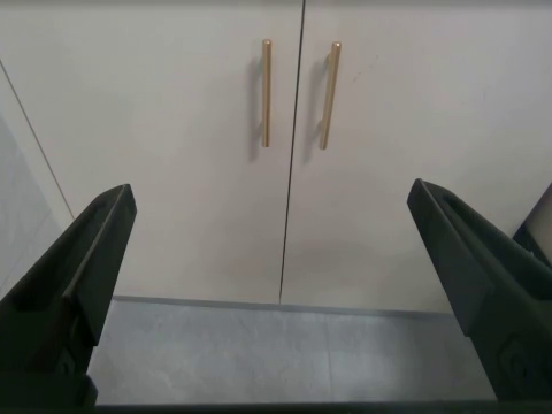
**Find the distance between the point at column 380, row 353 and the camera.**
Approximately 89.7 centimeters

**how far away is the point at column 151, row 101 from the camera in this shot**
Approximately 49.2 centimeters

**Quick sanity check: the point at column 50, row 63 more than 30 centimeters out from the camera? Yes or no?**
Yes

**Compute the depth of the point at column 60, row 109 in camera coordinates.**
Approximately 49.8 centimeters

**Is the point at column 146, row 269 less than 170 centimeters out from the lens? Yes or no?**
Yes

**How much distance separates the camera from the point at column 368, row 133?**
Approximately 53.5 centimeters

